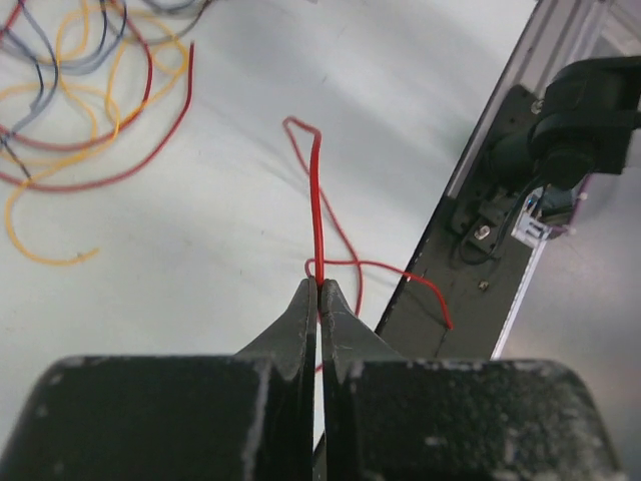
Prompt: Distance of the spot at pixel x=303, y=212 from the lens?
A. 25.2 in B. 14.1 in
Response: B

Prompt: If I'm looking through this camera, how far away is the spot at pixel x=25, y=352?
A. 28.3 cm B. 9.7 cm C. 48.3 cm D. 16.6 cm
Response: A

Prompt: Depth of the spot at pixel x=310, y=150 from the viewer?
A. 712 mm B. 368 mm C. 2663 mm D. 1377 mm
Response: B

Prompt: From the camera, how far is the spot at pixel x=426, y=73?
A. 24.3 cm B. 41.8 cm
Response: B

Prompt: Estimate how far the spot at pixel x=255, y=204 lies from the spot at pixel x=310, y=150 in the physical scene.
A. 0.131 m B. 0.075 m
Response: B

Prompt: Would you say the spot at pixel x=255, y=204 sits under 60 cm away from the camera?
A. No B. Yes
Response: B

